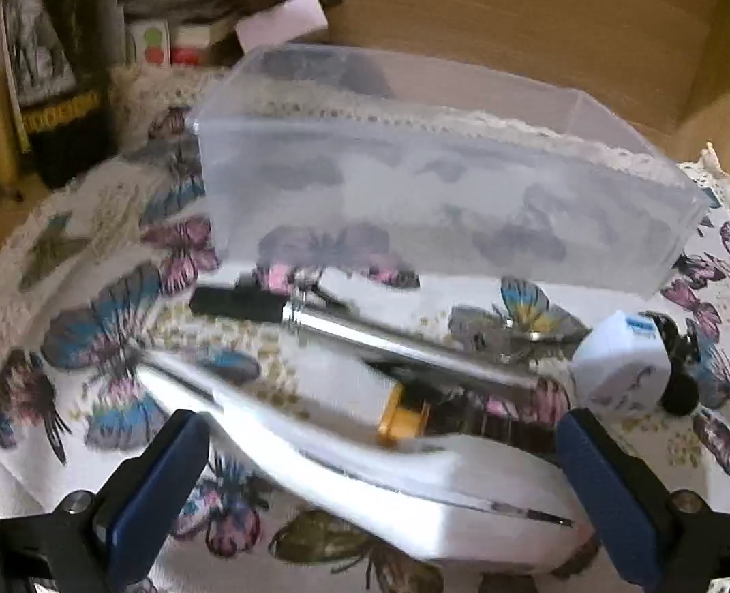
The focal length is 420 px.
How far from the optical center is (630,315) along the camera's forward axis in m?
0.15

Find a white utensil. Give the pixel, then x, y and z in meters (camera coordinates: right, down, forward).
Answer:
[382,482], at (0.004, 0.049, 0.102)

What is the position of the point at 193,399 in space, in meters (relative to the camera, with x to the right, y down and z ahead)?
(-0.052, 0.031, 0.117)

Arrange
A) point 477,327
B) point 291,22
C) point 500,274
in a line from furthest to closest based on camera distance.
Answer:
point 291,22 > point 500,274 > point 477,327

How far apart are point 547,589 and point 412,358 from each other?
0.10 m

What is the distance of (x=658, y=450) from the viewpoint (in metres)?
0.14

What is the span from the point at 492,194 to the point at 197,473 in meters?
0.15

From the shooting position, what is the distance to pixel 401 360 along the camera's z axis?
15.9cm

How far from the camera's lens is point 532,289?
0.21 meters

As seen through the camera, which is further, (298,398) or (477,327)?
(477,327)

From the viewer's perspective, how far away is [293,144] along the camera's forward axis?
14.8 cm

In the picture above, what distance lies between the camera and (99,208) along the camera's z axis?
0.22 m

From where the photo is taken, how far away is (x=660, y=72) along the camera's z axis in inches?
13.61

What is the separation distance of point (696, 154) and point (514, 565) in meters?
0.50

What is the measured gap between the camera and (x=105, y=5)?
0.659 ft

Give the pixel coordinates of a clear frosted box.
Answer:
(437, 195)

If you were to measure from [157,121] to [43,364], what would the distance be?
221 millimetres

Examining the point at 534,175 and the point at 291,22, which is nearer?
the point at 534,175

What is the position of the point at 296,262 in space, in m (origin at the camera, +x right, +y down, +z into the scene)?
(-0.032, -0.016, 0.193)
